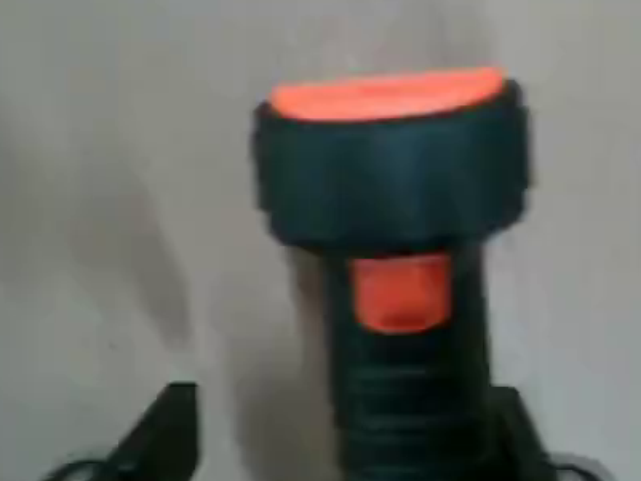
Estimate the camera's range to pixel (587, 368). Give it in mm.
Its depth is about 180 millimetres.
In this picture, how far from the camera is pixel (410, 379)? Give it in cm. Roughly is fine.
12 centimetres or so.
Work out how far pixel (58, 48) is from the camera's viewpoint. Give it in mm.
Estimated at 156 millimetres.
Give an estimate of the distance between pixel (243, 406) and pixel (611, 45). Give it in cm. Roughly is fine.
The distance is about 14 centimetres.
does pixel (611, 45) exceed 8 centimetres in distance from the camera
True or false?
True
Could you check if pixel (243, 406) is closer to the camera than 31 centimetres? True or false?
True
